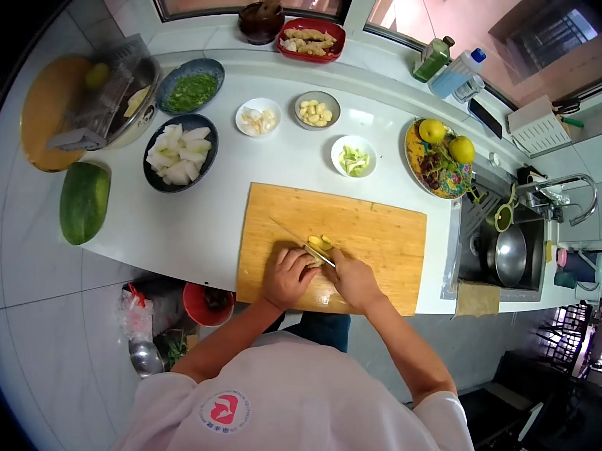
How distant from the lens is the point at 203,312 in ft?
4.067

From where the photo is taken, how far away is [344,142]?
0.555m

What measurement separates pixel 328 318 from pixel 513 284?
0.866 metres

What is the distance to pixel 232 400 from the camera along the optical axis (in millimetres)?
170

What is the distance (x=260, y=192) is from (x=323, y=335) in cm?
43.6

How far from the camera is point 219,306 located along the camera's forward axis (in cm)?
131.9

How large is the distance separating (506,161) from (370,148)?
64.6cm

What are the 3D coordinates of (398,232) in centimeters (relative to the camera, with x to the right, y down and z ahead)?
(24.2, 1.6, 53.8)

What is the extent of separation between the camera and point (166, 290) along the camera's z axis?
0.991 metres

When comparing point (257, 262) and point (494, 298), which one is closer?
point (257, 262)

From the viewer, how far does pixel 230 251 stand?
1.691 feet

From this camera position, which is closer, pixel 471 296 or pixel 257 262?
pixel 257 262

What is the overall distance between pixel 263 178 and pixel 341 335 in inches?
20.70

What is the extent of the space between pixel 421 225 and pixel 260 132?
47.9 cm

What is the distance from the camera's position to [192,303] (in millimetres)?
1134

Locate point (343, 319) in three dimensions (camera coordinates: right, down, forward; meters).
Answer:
(0.149, 0.336, 0.769)

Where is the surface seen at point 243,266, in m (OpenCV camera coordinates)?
(-0.128, 0.090, 0.499)

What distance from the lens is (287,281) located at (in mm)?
437

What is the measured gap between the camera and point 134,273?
38.11 inches

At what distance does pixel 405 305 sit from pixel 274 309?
0.330m
